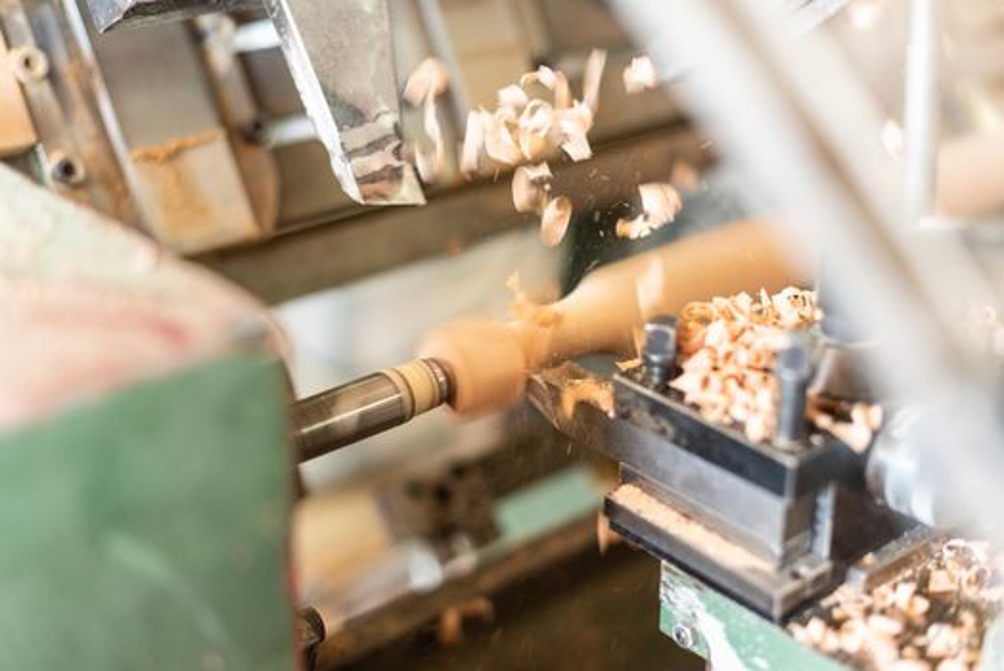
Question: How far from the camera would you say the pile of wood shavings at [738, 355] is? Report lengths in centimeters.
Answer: Roughly 84.8 cm.

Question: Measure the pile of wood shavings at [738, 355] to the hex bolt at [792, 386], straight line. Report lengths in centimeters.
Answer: Roughly 8.0 cm.

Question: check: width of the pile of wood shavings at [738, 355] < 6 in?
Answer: yes

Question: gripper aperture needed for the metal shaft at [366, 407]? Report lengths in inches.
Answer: Looks like 1.3 in.

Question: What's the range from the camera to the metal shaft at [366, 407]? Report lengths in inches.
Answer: Somewhere near 34.4 in.

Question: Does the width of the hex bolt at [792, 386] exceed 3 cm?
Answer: no

